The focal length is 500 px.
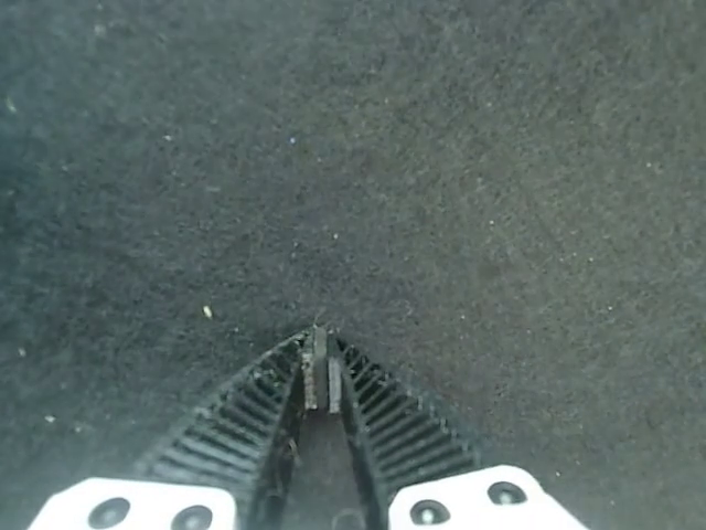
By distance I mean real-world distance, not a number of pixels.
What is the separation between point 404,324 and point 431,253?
0.023m

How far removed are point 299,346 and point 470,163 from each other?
2.82 inches

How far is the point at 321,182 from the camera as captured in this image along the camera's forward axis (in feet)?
0.469

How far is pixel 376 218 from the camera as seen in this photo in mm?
146

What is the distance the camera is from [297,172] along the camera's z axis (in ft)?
0.465

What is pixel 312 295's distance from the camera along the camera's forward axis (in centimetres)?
14.9

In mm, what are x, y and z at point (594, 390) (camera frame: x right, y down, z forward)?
(79, 42, 161)

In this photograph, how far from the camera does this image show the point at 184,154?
5.46 inches

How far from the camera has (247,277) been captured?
0.146 m

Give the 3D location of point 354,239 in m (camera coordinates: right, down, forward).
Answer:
(0.002, -0.006, 0.147)

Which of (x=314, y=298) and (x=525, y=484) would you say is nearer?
(x=525, y=484)

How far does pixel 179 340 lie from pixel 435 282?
0.257 feet

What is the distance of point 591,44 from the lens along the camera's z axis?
0.462 feet

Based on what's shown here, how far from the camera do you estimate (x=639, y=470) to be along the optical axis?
0.548ft

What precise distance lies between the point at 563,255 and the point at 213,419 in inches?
4.41

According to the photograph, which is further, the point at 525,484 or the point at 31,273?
the point at 31,273

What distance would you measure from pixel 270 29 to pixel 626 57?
0.100 m

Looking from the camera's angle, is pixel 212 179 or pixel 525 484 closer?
pixel 525 484

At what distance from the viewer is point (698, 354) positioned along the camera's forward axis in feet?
0.527

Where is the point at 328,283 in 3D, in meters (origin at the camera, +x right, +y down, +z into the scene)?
(-0.006, 0.008, 0.149)
